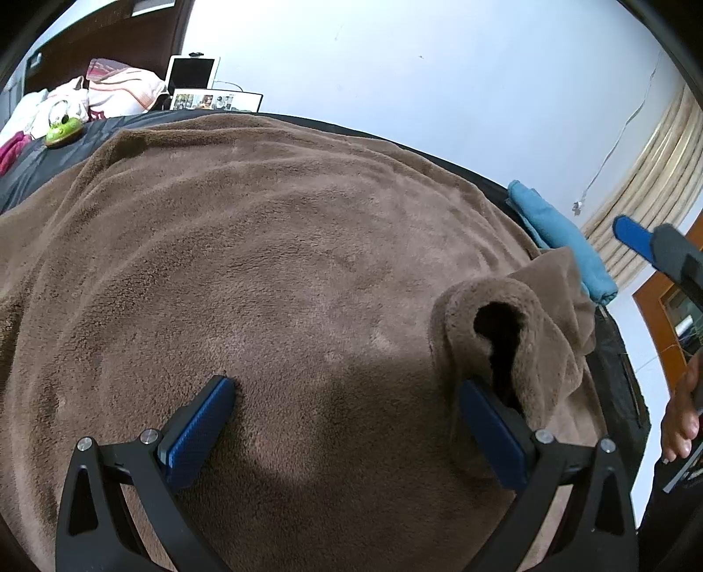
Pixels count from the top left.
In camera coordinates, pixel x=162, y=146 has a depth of 0.189 meters.
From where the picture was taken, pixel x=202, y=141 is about 0.209 meters away.
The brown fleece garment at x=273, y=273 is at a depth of 0.152 meters.
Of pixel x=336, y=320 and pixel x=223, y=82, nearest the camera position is pixel x=336, y=320.
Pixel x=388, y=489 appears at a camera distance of 0.101 meters.
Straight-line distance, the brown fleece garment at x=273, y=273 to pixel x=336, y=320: 0.045 meters.
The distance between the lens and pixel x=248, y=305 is 0.135 meters.
